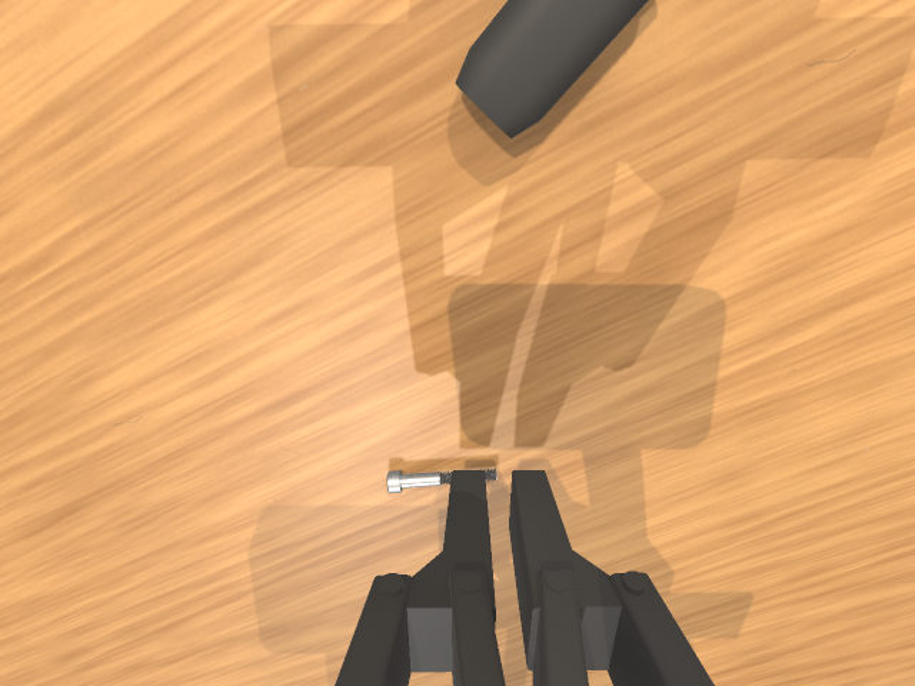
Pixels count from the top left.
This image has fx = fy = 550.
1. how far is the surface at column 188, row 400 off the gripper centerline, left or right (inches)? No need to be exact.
3 in to the left.
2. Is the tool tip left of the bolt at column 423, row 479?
No.
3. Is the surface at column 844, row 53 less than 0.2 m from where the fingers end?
Yes.
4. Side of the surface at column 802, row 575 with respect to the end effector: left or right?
Right.
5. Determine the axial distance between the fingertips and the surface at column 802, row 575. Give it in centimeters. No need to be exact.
Approximately 2 cm.
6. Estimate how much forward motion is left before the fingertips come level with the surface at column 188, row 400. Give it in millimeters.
Approximately 14 mm.
